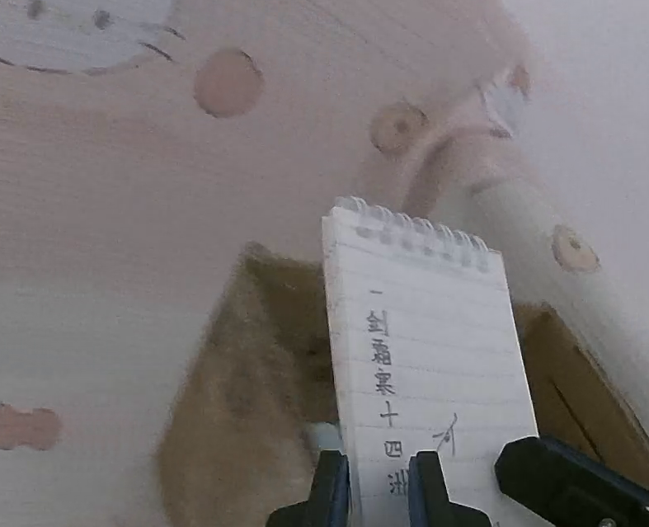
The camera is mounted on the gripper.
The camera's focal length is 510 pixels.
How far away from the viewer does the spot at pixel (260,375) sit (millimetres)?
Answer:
206 millimetres.
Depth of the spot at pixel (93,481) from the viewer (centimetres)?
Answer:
30.2 centimetres.
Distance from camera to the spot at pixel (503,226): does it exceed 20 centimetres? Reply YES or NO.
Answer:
YES.
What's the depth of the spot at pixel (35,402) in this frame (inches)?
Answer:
12.6 inches.
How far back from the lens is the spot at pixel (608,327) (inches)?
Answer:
15.5 inches.
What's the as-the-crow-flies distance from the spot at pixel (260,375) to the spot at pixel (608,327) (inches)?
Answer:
13.2 inches.
